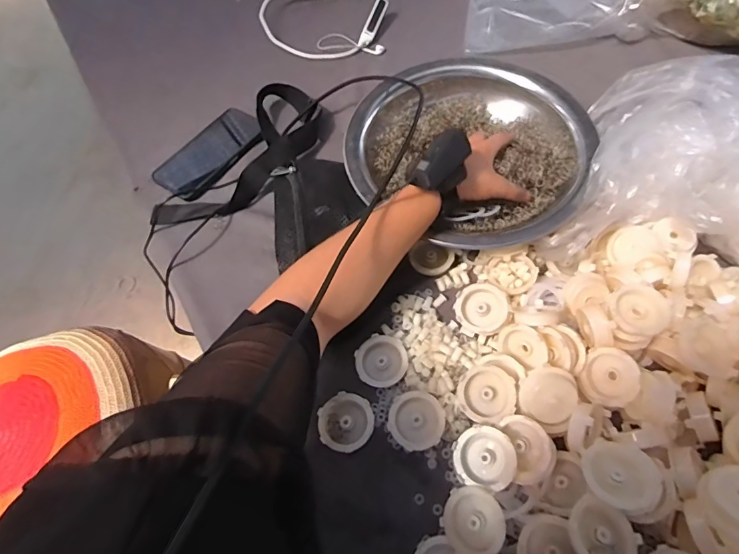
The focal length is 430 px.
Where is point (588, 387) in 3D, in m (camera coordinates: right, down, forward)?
(0.214, 0.108, 0.408)

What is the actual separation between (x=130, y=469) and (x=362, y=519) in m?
0.264

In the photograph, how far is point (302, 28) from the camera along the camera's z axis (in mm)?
756

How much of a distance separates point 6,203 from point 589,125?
1.900m

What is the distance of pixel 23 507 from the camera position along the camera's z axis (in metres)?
0.216

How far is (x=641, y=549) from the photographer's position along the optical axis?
12.73 inches

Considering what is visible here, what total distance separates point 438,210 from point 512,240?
0.093 metres

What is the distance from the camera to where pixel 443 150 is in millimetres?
402

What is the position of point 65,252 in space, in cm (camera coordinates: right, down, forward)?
(-97.6, -7.8, 143.6)

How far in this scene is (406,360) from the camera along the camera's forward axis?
45.0cm

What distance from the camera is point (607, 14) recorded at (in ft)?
2.147

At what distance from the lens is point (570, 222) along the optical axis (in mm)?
461

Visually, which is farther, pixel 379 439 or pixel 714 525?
pixel 379 439

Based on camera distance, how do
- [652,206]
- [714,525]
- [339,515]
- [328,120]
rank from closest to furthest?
1. [714,525]
2. [339,515]
3. [652,206]
4. [328,120]

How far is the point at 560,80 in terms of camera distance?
73.8cm

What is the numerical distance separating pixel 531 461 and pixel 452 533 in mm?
93

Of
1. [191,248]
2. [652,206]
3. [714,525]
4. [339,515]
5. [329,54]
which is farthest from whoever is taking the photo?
[329,54]

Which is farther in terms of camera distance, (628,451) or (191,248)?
(191,248)

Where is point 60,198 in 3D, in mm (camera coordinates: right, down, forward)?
(-1077, -276, 1557)

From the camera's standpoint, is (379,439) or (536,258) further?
(536,258)

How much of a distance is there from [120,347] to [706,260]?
82.6 cm

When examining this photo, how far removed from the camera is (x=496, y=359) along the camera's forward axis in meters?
0.424

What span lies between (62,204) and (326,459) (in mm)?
1552
